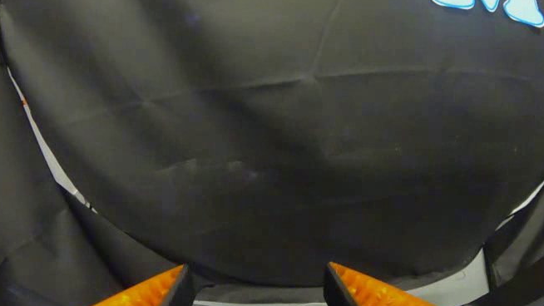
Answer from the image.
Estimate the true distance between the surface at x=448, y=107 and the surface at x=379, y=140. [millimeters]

203 mm

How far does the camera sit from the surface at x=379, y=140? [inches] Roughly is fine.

24 in

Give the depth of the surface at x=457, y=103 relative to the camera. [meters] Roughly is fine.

0.54 m

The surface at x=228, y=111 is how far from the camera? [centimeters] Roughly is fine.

54 cm

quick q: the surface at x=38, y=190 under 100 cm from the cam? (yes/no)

yes

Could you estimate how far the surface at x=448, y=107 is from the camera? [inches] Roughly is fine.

22 in

